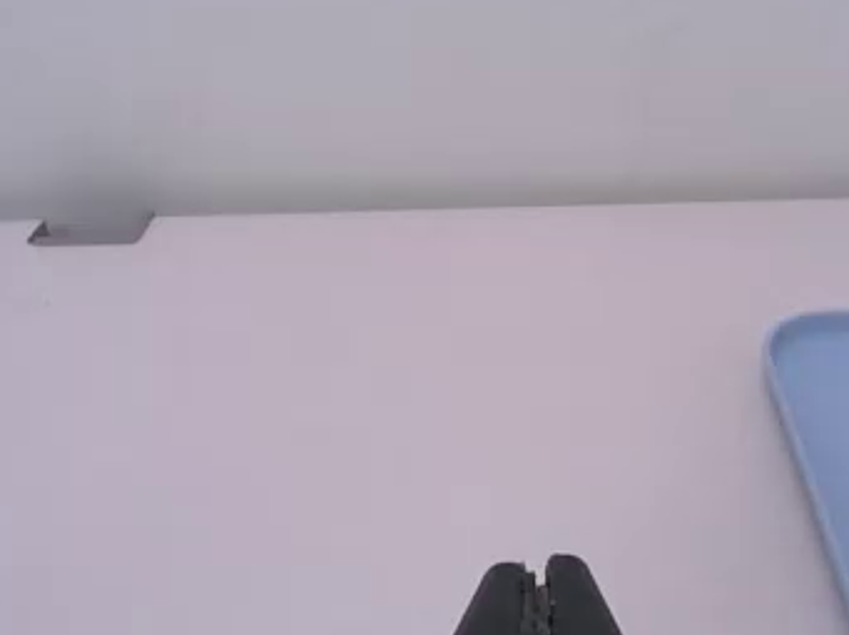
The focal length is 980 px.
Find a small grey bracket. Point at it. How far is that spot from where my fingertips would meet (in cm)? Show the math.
Where the fingertips would meet: pixel (540, 616), depth ≈ 9.5 cm
Small grey bracket: pixel (118, 227), depth ≈ 56.8 cm
Forward = object depth - fingertip depth = 56.8 - 9.5 = 47.3 cm
Right of the fingertips ≈ -24.3 cm
Down from the fingertips ≈ -5.3 cm
Total distance = sqrt(forward^2 + right^2 + down^2) = sqrt(47.3^2 + (-24.3)^2 + (-5.3)^2) = 53.4 cm
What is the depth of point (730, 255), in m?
0.53
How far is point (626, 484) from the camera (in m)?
0.38
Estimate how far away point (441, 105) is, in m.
0.57
